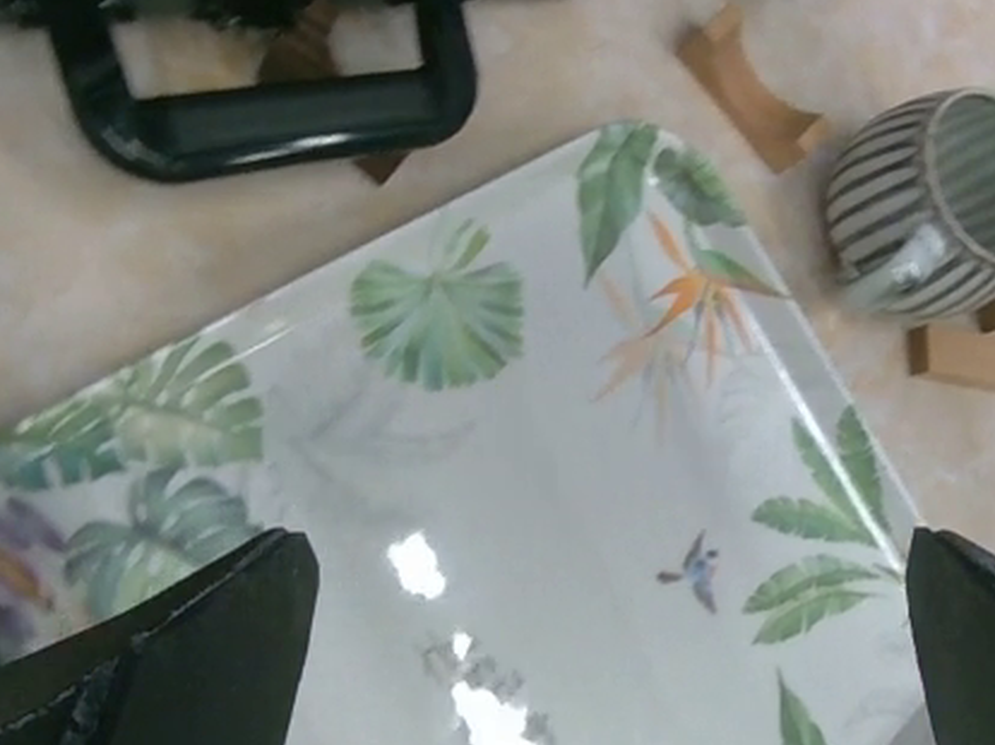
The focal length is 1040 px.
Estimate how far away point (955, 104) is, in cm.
46.3
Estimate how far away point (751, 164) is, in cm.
49.5
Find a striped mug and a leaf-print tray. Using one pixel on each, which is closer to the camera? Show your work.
Striped mug: at (940, 195), depth ≈ 44.1 cm
Leaf-print tray: at (609, 741), depth ≈ 39.2 cm
Comparison: 39.2 < 44.1
Closer to the camera: leaf-print tray
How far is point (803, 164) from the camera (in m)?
0.511
